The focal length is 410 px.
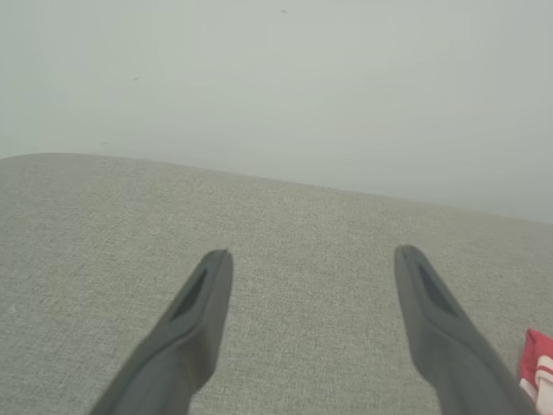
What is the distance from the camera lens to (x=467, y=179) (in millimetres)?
620

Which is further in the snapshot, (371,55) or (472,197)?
(472,197)

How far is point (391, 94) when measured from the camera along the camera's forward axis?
0.584 metres

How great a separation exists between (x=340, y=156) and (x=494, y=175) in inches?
9.56

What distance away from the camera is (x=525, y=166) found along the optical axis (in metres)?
0.593

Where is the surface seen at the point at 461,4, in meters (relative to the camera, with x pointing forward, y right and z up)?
(0.513, 0.237, 0.263)

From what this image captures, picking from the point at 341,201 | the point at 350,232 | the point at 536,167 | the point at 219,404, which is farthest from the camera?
the point at 536,167

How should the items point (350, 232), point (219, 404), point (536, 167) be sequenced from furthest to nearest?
1. point (536, 167)
2. point (350, 232)
3. point (219, 404)

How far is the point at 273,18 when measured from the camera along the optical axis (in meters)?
0.570

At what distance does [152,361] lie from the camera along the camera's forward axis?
0.077 meters

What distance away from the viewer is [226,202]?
42.1cm

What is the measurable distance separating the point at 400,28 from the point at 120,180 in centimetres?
39.8

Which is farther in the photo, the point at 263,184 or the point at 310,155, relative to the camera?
the point at 310,155

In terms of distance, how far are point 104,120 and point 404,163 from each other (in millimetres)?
478

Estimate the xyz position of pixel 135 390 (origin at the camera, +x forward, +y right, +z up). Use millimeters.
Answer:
(72, -24, -31)

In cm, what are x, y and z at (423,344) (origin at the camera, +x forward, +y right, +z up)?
(7.7, 2.9, -2.7)

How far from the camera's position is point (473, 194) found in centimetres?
63.0

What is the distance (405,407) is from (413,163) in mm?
467

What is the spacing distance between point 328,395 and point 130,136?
58.5cm

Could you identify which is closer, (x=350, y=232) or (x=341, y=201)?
(x=350, y=232)

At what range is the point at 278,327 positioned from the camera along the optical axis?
267mm

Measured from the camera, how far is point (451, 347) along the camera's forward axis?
70mm

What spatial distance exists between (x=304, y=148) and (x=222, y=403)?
1.567 feet
